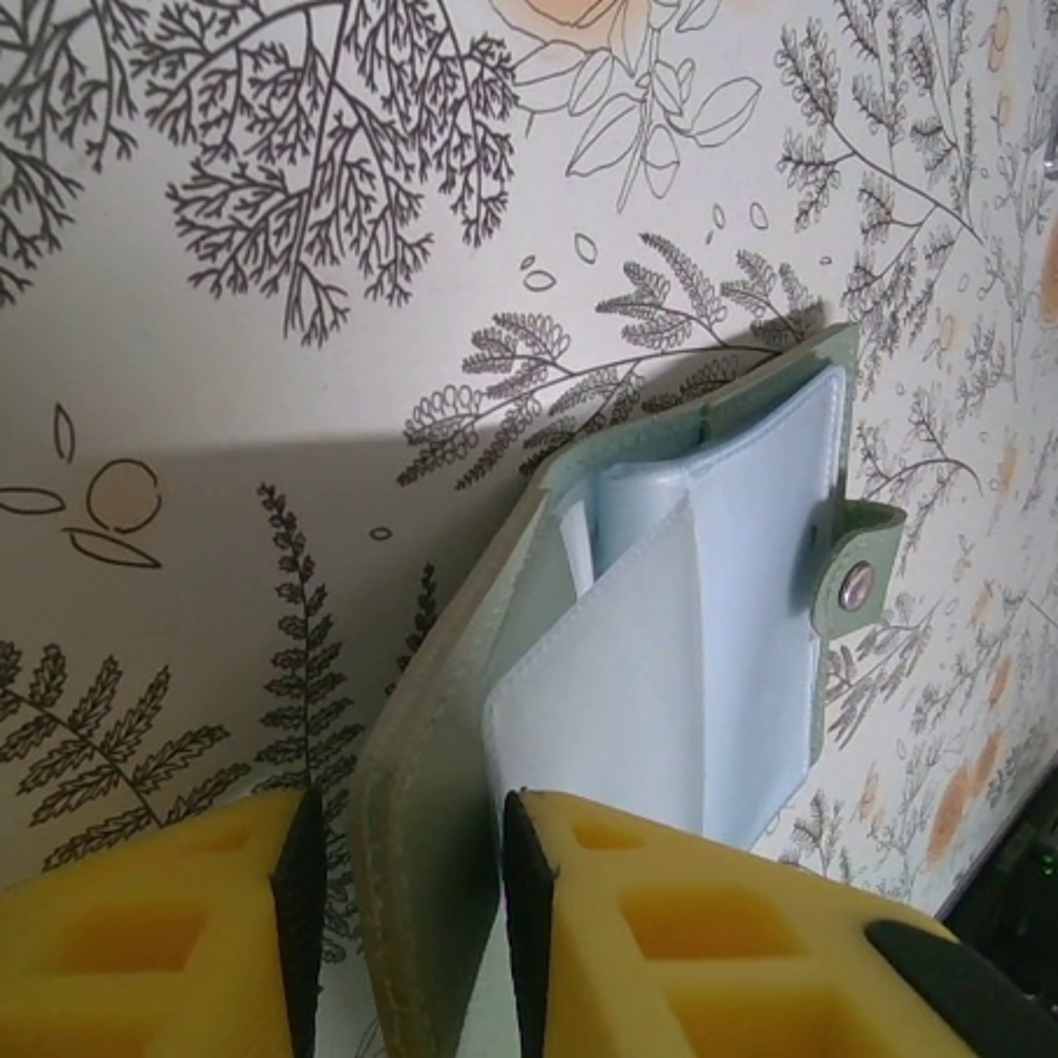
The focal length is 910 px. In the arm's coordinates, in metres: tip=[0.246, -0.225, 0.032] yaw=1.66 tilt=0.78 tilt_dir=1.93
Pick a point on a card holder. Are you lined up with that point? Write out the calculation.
Card holder: pixel (692, 617)
Where the gripper would land if lowered vertically: (415, 831)
Error right in the picture ≈ 0.067 m
Error up in the picture ≈ 0.001 m
Picture right, in the arm's axes = (cos(yaw), sin(yaw)) = (cos(1.66), sin(1.66)) = (-0.089, 0.996)
Picture up, in the arm's axes = (-sin(yaw), cos(yaw)) = (-0.996, -0.089)
Move = error right × picture right + error up × picture up = 0.067 × (-0.089, 0.996) + 0.001 × (-0.996, -0.089) = (-0.007, 0.067) m
Target = tip + move = (0.246, -0.225) + (-0.007, 0.067) = (0.239, -0.158) m
Length of the move = √((-0.007)² + 0.067²) = 0.067 m
Lined up (within 0.02 m)? 0.067 ≥ 0.02, so no
